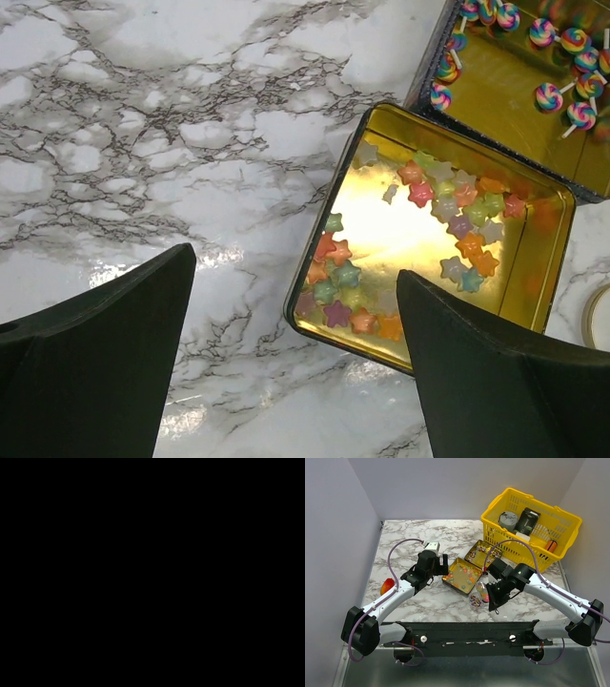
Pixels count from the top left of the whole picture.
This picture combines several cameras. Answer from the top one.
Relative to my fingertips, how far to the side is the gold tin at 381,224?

Right: 66 mm.

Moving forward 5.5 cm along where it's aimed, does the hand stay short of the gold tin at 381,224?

Yes.

